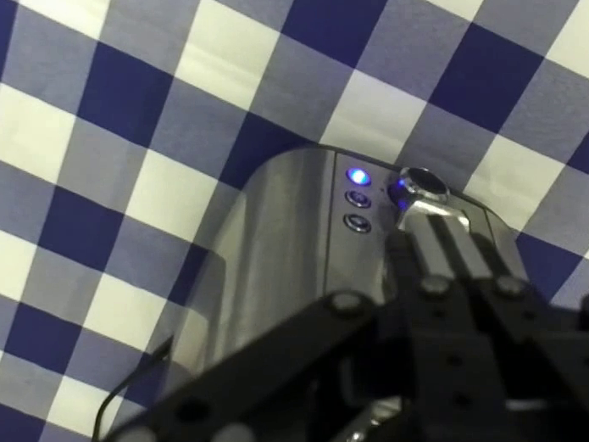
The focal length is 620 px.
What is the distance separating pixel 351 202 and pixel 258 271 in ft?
0.185

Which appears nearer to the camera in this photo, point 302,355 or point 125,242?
point 302,355

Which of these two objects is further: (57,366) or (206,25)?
(57,366)

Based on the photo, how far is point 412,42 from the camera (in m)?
0.296

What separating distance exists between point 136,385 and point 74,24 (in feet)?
0.754

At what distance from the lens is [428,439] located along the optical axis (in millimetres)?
84

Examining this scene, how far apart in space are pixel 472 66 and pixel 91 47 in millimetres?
189

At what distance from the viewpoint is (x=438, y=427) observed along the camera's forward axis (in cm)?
8.4

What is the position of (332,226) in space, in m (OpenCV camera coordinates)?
(0.016, 0.002, 0.256)

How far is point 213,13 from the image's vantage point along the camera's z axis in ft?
0.977

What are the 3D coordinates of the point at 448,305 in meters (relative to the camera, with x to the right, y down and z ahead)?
(0.031, 0.017, 0.123)

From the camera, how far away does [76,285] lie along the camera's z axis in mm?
380

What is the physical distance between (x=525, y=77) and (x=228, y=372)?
9.90 inches

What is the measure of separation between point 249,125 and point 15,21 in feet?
0.411

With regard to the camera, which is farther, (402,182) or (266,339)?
(402,182)

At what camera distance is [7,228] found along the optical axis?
365 mm

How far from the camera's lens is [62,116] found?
1.081ft

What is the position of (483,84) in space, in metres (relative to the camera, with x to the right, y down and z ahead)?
(0.094, -0.068, 0.302)

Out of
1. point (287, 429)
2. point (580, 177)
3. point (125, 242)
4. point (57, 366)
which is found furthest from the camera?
point (57, 366)

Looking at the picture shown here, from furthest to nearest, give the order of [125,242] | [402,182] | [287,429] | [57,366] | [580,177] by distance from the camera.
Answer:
[57,366] > [125,242] > [580,177] > [402,182] > [287,429]

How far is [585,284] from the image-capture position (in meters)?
0.350

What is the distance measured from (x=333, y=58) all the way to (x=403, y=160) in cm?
6.6

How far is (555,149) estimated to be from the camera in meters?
0.315
